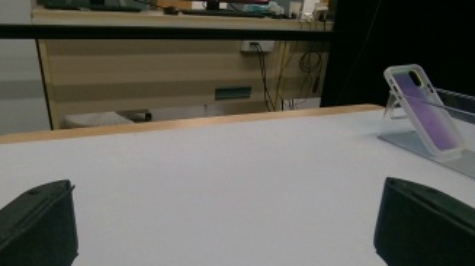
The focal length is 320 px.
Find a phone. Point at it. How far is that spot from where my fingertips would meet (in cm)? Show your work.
Where the fingertips would meet: at (218, 192), depth ~ 11.4 cm
Phone: at (408, 82), depth ~ 46.8 cm
Forward = object depth - fingertip depth = 46.8 - 11.4 = 35.4 cm
Right of the fingertips ~ 31.5 cm
Down from the fingertips ~ -14.1 cm
Straight-line distance = sqrt(forward**2 + right**2 + down**2) = sqrt(35.4**2 + 31.5**2 + (-14.1)**2) = 49.4 cm
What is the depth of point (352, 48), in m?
1.40
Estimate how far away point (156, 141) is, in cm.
44.0
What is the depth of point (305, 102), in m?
1.79
